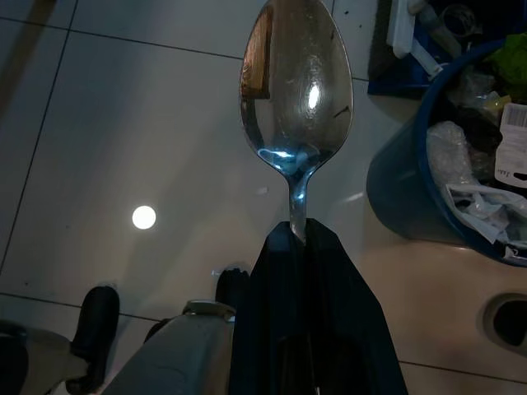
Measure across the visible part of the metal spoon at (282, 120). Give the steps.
Physical size ~ 3.9 cm
Opposite edges: (241, 120), (351, 120)
Apparent size = 351 - 241 = 110 px
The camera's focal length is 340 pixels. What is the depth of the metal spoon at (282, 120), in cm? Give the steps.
Depth = focal length * physical size / apparent size = 340 * 3.9 / 110 = 12.1 cm
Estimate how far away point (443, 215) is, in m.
0.427
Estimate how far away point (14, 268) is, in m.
0.657
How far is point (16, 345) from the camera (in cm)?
36.1
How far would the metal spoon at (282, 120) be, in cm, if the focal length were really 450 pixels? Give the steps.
Depth = focal length * physical size / apparent size = 450 * 3.9 / 110 = 16.0 cm
